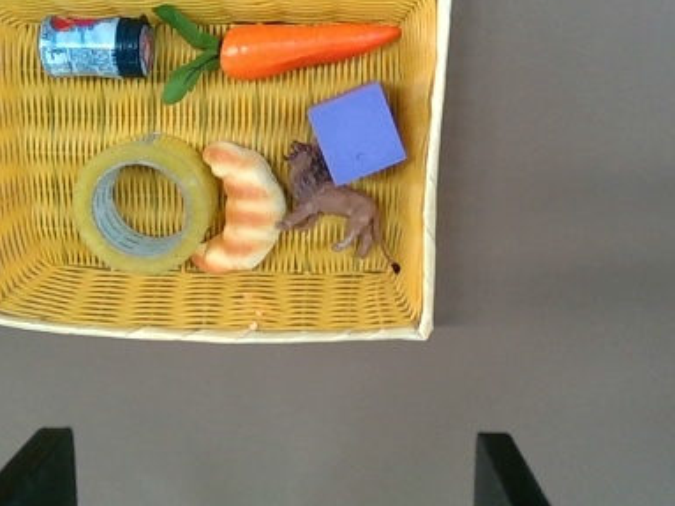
Q: I need to line up with the matte purple block at (355, 127). How far sideways? Use a full sentence.
A: The lateral shift required before the jaws line up with the matte purple block at (355, 127) is 3.5 cm to the right.
Q: I need to line up with the tape at (133, 251). How far sideways? Use a full sentence.
A: The lateral shift required before the jaws line up with the tape at (133, 251) is 14.9 cm to the left.
Q: State the up/down offset of the matte purple block at (355, 127) from the gripper's pointing line in the tool frame. Use a full sentence.
A: The vertical component of the matte purple block at (355, 127)'s offset from the gripper axis, in the wrist image, is 7.3 cm up.
Q: How far ahead along the tool axis is the matte purple block at (355, 127) from the TCP? Use a full sentence.
A: The matte purple block at (355, 127) lies ahead of the gripper tips, along the gripper axis, by 36.7 cm.
